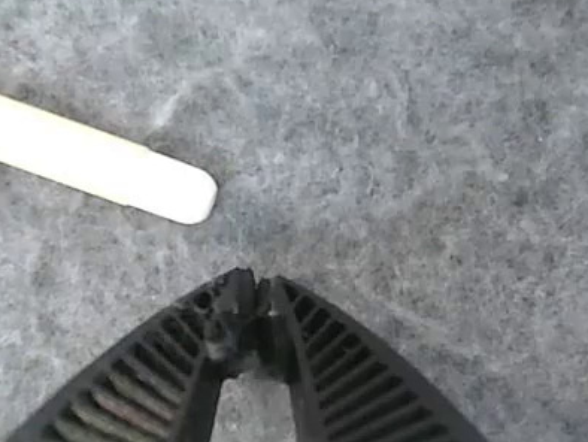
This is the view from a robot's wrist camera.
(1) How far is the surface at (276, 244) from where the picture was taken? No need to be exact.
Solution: 0.15 m.
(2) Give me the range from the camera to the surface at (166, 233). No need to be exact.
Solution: 0.15 m.
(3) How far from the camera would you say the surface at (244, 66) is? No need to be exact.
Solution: 0.15 m.
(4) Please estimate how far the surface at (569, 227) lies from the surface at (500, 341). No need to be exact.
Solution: 0.03 m.
